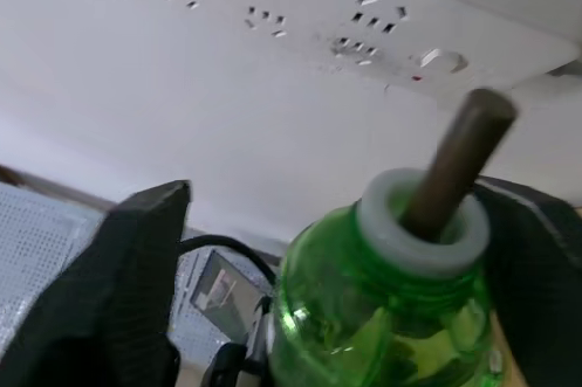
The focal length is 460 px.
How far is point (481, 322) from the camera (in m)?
0.08
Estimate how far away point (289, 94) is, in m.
0.35
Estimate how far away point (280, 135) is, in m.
0.45
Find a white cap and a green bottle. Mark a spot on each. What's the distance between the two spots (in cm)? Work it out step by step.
White cap: pixel (416, 256), depth ≈ 7.2 cm
Green bottle: pixel (410, 290), depth ≈ 7.4 cm
Offset across the image ≈ 0.6 cm
Depth offset = 7.4 − 7.2 = 0.2 cm
Total distance = √(offset across the image² + depth offset²) = √(0.6² + 0.2²) = 0.6 cm
